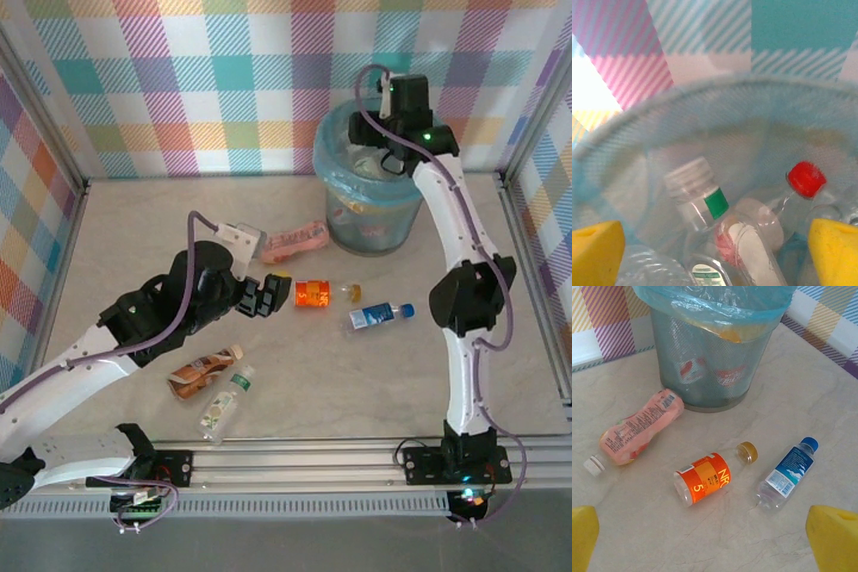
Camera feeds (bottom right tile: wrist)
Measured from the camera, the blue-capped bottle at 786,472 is 377 mm away.
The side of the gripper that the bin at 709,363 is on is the right.
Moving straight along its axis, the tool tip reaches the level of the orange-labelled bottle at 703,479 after 220 mm.
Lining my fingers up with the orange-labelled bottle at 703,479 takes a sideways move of 5 mm to the right.
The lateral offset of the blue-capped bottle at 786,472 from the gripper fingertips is 140 mm to the right.
